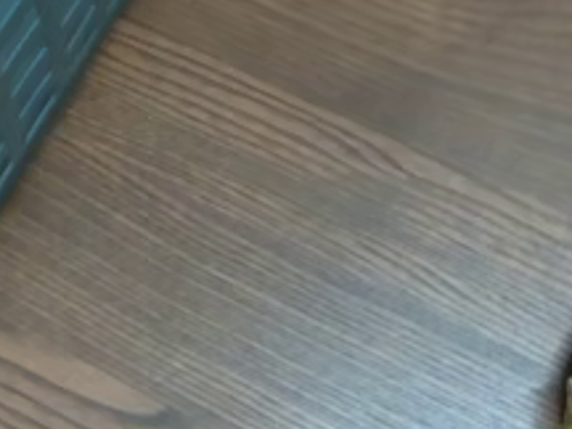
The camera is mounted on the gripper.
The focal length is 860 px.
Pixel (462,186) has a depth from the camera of 41.9 centimetres.
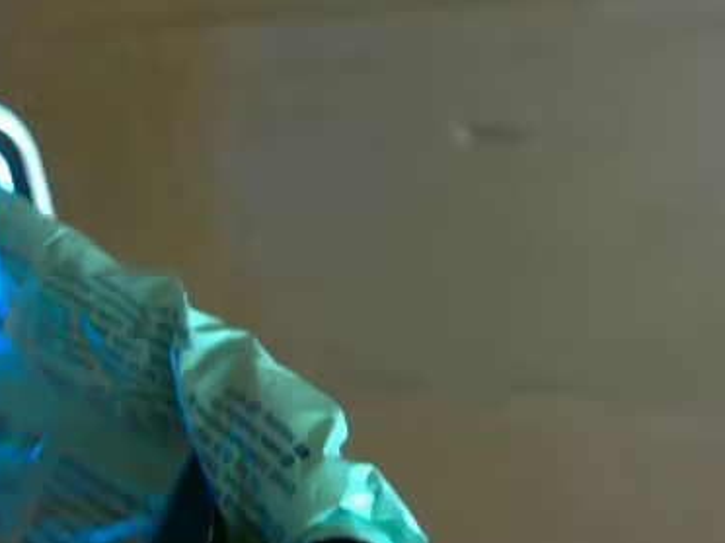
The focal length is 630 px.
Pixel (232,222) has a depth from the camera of 26.0 centimetres.
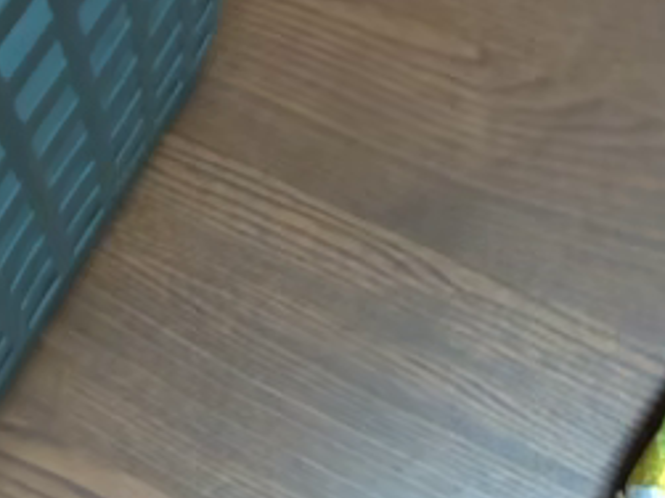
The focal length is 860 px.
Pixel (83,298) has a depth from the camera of 40.7 centimetres.
